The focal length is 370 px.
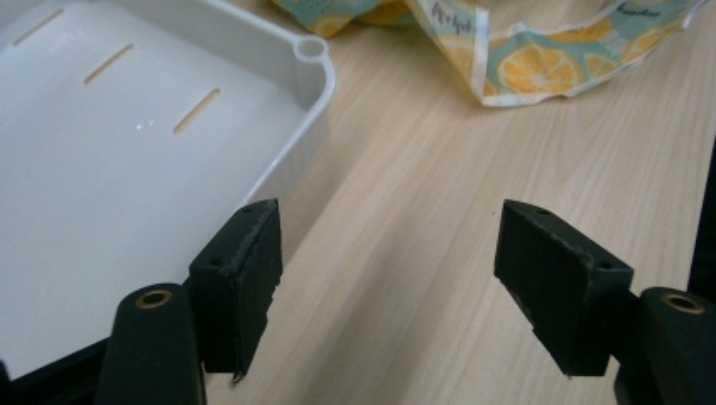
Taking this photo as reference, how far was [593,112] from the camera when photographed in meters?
0.211

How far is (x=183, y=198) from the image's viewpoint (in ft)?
0.580

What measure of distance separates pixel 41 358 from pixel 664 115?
0.334 metres

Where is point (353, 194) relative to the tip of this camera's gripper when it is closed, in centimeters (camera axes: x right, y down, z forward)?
(-1.2, -1.1, 7.0)

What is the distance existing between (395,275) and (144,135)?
0.147 meters

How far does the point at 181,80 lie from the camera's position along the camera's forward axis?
205mm

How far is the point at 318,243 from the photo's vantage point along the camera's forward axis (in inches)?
6.77

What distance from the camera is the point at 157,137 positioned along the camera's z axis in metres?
0.190

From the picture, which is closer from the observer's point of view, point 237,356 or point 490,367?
point 237,356

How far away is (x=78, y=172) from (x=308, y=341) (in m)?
0.140

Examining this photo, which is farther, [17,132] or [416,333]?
[17,132]

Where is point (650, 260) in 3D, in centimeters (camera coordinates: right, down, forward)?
(14.1, 2.8, 17.5)

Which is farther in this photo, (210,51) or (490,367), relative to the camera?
(210,51)

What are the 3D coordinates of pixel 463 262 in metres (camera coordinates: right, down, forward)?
(0.049, 0.028, 0.171)

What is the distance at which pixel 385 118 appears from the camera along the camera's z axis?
0.665 feet

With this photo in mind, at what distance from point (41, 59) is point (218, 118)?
0.111 m

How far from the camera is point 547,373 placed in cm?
15.2

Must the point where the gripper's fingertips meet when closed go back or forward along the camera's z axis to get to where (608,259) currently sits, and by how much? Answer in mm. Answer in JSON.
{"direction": "back", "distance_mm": 44}

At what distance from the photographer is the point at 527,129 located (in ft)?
0.669

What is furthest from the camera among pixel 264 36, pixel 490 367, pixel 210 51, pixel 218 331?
pixel 210 51

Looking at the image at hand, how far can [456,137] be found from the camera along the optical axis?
199 mm

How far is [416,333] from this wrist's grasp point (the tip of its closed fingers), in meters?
0.067

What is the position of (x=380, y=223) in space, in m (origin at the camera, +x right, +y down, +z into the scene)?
(0.011, 0.010, 0.177)

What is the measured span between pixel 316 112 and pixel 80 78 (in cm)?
14.8

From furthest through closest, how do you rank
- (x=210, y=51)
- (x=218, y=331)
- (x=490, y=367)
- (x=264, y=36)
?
(x=210, y=51) → (x=264, y=36) → (x=490, y=367) → (x=218, y=331)

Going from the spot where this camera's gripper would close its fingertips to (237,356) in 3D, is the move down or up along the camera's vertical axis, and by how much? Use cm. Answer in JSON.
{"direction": "down", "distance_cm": 2.2}

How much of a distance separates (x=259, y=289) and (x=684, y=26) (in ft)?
0.847
